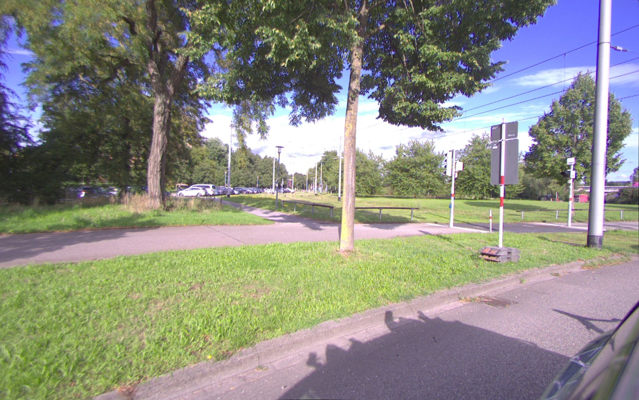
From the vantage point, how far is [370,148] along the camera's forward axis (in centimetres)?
5871

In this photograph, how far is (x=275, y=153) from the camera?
6702cm

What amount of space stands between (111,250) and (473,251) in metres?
8.29

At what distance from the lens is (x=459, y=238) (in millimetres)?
10348

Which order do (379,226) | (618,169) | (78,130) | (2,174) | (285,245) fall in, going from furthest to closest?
(618,169) → (78,130) → (2,174) → (379,226) → (285,245)

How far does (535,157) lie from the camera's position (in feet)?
82.0

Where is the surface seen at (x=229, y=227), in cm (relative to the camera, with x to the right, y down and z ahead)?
(-282, 100, 1093)

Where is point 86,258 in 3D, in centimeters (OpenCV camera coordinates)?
(-438, 114, 633)

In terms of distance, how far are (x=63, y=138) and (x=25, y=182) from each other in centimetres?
457

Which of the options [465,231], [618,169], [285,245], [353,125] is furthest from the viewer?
[618,169]

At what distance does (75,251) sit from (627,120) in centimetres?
2919

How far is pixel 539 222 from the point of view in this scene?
61.2ft

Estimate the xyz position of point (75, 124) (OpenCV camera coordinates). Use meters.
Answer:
(-13.02, -3.72, 17.95)

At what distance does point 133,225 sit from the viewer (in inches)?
403

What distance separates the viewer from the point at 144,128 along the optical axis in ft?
59.1

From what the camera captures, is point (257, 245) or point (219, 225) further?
point (219, 225)

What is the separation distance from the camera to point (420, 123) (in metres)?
7.70

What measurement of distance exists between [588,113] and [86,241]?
28.3 m

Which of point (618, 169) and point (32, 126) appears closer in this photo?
point (32, 126)

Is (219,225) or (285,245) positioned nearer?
(285,245)

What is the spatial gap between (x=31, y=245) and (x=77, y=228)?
7.38 ft

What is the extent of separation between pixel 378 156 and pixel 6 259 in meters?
54.6

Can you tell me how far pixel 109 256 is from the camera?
653 cm
